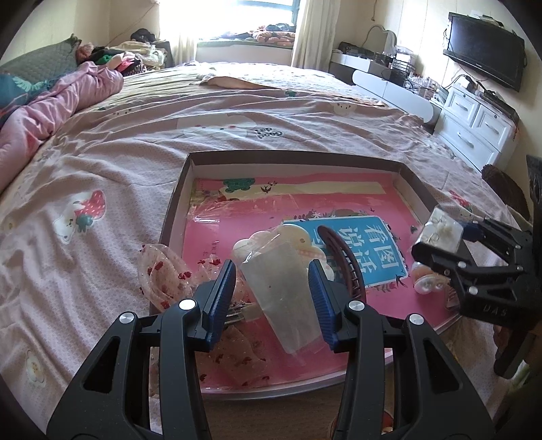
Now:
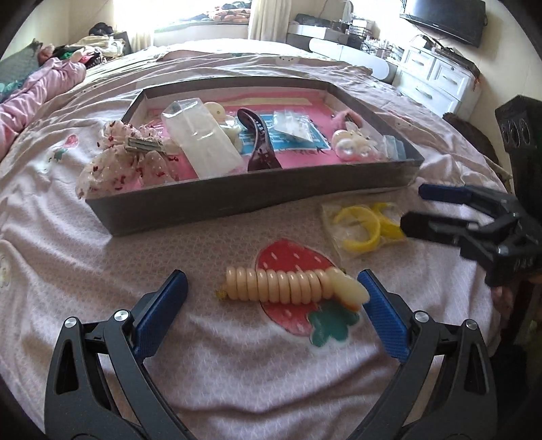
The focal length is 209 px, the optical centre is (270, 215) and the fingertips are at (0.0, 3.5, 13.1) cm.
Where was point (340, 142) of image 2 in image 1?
[422, 279]
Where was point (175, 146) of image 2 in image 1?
[255, 308]
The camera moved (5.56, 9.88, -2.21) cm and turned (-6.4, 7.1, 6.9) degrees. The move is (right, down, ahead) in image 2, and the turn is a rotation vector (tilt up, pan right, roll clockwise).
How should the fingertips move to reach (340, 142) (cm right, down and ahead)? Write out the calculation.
Match in image 1: (422, 279)
Lens distortion: too large to triangulate
Depth by eye ≈ 19.3 cm
Right of the camera ≈ 7.0 cm
Down from the camera ≈ -7.3 cm
From the fingertips = (right, down, depth) − fingertips = (7.0, -7.3, 19.3) − (0.0, 3.5, 13.1) = (7.0, -10.8, 6.2) cm
Would the fingertips close on that exact spot? no
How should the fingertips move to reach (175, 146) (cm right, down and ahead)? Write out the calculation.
Match in image 1: (255, 308)
Lens distortion: too large to triangulate
Depth by eye ≈ 14.3 cm
Right of the camera ≈ -7.2 cm
Down from the camera ≈ -5.3 cm
From the fingertips = (right, down, depth) − fingertips = (-7.2, -5.3, 14.3) − (0.0, 3.5, 13.1) = (-7.2, -8.8, 1.2) cm
Would the fingertips close on that exact spot? no
